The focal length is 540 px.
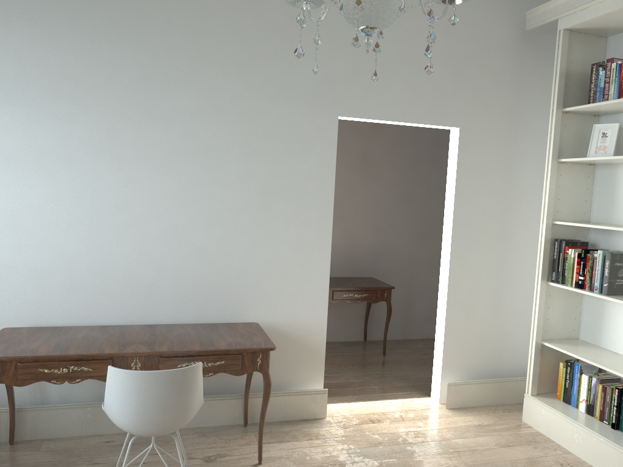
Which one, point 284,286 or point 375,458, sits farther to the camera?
point 284,286

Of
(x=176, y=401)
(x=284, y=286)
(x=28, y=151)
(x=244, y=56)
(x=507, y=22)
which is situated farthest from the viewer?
(x=507, y=22)

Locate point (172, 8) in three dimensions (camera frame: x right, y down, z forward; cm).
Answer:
(-82, -133, 318)

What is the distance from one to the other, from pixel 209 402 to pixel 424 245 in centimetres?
303

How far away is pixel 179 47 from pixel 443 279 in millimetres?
2383

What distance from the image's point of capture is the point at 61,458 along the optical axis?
2.91 meters

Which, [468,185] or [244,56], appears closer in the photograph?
[244,56]

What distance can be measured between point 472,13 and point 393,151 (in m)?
1.85

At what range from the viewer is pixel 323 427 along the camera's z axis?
3.45 meters

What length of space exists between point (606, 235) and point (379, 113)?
1702mm

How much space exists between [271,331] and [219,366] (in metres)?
0.75

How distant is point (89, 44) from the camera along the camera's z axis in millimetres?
3070

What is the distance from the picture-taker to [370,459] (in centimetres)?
308

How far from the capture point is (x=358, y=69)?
354 cm

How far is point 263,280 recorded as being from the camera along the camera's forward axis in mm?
3491

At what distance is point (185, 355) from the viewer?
278 cm

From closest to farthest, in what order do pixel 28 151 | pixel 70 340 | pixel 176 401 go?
pixel 176 401, pixel 70 340, pixel 28 151

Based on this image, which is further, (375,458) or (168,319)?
(168,319)

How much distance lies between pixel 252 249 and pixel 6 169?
147 cm

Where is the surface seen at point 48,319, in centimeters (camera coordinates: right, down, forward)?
(-153, 50, 315)

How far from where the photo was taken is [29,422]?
3.08m

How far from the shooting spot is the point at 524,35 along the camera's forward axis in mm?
3870

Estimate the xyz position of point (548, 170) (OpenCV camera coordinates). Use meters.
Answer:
(1.57, -0.42, 3.57)
